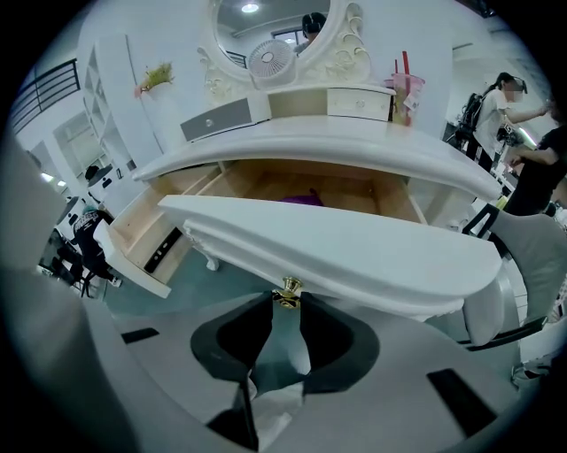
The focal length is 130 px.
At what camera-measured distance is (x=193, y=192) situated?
0.22m

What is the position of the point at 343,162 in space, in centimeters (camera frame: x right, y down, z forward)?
(6.3, -7.2, 13.0)

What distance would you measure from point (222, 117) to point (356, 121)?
0.32 m

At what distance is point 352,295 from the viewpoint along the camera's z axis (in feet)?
0.30

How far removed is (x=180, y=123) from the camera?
0.913 feet

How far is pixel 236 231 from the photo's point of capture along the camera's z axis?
0.11 m

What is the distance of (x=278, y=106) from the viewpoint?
1.181 ft

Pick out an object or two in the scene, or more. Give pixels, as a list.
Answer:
- small brass knob (286, 287)

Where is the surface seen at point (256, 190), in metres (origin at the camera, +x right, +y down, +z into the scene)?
(-0.069, -0.090, 0.309)

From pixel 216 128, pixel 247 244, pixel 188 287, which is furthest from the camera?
pixel 188 287

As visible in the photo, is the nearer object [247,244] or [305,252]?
[305,252]

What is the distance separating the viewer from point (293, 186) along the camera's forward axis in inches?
11.78

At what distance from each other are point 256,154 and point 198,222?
11.5cm

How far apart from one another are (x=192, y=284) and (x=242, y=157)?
101.8cm

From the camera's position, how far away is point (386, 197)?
196 mm

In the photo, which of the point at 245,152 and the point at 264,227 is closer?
the point at 264,227

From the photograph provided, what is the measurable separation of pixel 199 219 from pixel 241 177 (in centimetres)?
18.6

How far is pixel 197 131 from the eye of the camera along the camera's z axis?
0.29m
